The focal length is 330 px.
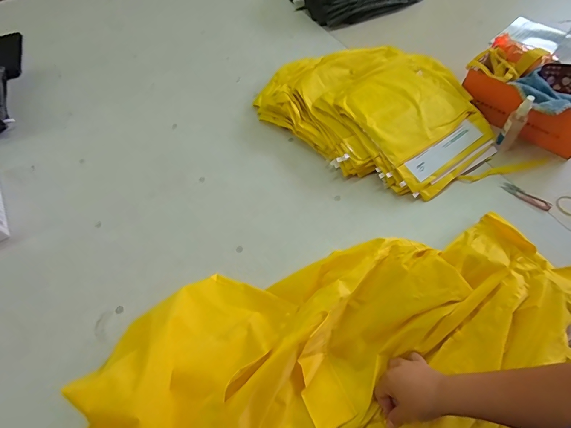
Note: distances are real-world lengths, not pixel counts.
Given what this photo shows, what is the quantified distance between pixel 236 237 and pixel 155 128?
1.506 feet

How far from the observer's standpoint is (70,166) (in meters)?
0.885

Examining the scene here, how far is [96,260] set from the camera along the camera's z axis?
0.723 metres

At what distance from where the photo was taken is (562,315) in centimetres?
49.3

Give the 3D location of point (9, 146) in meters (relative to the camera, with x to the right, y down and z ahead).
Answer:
(-0.762, -0.189, 0.974)

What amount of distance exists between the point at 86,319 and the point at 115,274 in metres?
0.097

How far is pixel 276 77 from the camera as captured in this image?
98.2 cm

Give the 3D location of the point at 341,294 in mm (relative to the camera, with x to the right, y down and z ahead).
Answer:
(93, 130, 524)

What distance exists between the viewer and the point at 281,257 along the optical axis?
0.688 metres

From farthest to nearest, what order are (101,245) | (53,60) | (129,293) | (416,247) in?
(53,60) > (101,245) > (129,293) > (416,247)

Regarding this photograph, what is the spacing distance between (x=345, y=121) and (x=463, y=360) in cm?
56.2

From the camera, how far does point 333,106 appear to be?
821mm

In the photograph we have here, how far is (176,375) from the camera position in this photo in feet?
1.505

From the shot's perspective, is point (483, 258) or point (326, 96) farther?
point (326, 96)

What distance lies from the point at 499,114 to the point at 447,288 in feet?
1.853

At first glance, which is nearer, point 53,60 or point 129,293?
point 129,293

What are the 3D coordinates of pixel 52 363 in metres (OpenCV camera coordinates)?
(-0.406, 0.263, 0.608)

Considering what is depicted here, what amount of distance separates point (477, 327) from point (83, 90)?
1.303 metres

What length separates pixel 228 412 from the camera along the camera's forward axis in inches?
16.79

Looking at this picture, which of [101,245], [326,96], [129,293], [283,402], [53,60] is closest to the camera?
[283,402]

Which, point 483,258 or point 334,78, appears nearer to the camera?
point 483,258

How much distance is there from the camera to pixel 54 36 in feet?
4.385

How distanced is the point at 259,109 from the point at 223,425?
74.1 centimetres
